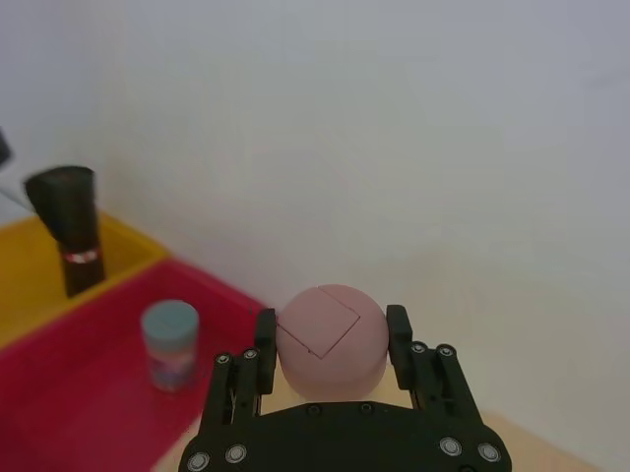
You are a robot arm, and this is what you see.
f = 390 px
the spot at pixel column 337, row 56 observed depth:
29 cm
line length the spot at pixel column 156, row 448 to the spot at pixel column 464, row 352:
28 cm
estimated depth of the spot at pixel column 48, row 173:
39 cm
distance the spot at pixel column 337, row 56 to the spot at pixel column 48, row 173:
31 cm
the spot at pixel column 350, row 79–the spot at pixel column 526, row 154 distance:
13 cm
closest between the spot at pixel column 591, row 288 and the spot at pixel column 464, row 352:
the spot at pixel column 591, row 288
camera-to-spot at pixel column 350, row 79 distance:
29 cm
